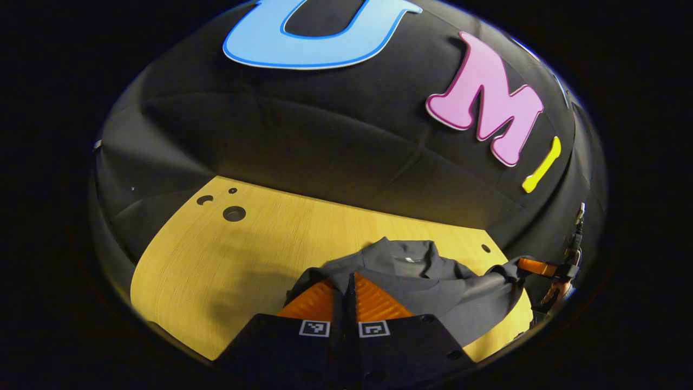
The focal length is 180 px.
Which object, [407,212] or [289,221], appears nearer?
[289,221]

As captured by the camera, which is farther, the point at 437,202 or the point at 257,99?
the point at 437,202

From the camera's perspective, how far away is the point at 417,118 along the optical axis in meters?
0.245

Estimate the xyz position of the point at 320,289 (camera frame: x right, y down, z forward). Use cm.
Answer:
(-1.8, 7.3, 10.6)

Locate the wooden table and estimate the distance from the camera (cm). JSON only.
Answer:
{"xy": [227, 260], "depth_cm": 23.7}

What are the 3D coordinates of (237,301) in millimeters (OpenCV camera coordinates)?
(-168, 181, 184)

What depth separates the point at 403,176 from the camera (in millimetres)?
361

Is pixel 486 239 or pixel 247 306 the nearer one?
pixel 247 306

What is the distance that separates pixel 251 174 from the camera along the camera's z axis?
0.389 meters

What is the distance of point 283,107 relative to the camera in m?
0.245

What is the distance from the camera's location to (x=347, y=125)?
274 millimetres

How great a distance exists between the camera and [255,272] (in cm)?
24.4

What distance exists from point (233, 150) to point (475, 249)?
0.813 meters

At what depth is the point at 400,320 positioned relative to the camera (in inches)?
2.52

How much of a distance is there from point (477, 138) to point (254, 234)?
50.7 centimetres

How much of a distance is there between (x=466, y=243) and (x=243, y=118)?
2.465ft

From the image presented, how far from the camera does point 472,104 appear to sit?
0.201 meters

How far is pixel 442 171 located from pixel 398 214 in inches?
8.01
